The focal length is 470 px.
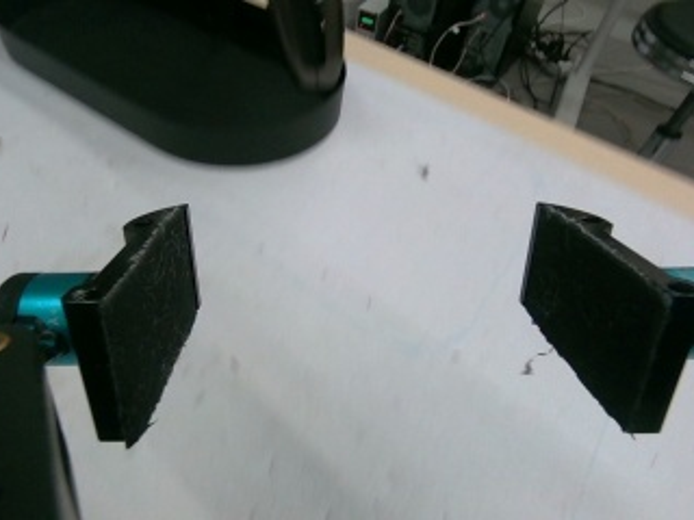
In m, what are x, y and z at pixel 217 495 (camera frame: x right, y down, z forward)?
(-0.049, 0.090, 0.177)

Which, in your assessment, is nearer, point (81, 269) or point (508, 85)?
point (81, 269)

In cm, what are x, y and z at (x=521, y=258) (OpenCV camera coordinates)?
(9.9, -0.1, 27.3)

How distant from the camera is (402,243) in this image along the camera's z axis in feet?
0.883

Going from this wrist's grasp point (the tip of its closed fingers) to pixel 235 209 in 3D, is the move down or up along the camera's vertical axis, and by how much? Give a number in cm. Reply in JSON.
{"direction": "up", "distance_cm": 3.6}

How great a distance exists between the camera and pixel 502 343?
0.235 m

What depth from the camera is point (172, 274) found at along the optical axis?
98mm

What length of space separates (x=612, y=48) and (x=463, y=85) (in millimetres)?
1920

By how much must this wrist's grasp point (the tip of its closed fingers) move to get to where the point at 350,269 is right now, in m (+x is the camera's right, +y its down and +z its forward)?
(-0.001, -0.001, 0.140)

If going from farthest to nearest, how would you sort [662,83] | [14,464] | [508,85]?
1. [662,83]
2. [508,85]
3. [14,464]

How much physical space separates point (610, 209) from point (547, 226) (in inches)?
9.27

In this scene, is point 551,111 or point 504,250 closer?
point 504,250

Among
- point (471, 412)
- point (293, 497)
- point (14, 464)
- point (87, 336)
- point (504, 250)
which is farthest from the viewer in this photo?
point (504, 250)

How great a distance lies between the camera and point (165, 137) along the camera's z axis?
0.283 metres

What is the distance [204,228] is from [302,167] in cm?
7.7

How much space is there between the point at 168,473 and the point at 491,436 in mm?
134

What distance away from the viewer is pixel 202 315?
0.740 ft

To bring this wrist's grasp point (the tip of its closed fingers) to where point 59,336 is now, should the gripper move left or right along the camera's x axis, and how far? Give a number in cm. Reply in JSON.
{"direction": "left", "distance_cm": 5.2}

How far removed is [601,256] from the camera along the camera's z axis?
90 millimetres

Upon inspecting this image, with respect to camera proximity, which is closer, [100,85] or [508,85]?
[100,85]

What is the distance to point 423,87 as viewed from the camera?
403mm

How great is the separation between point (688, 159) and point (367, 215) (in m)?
1.635

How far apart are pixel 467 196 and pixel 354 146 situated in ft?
0.267

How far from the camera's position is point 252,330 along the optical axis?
223 mm

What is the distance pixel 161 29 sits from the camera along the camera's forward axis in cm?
38.8

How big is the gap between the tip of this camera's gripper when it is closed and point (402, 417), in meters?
0.114

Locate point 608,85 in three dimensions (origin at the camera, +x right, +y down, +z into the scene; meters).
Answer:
(0.942, -0.632, 1.743)
